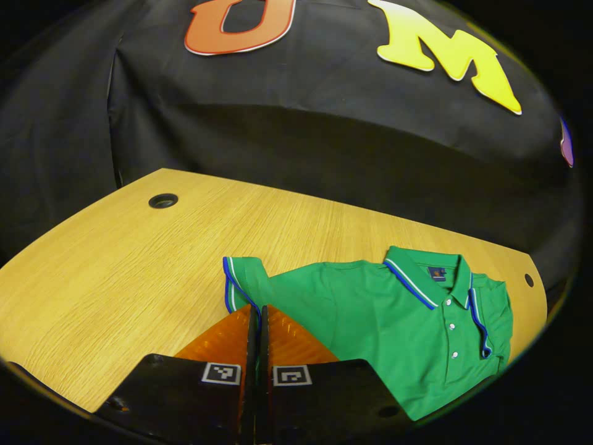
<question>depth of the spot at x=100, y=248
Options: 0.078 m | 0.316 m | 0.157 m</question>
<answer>0.157 m</answer>
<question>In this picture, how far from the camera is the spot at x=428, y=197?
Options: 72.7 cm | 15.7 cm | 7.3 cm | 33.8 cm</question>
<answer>33.8 cm</answer>
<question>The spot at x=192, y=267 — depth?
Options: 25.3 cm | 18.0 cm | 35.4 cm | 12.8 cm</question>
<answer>18.0 cm</answer>
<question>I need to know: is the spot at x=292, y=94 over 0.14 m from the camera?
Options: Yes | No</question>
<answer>Yes</answer>
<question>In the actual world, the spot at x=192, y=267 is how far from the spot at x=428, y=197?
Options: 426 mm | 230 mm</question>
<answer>426 mm</answer>
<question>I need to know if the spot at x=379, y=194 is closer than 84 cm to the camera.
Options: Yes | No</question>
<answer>Yes</answer>
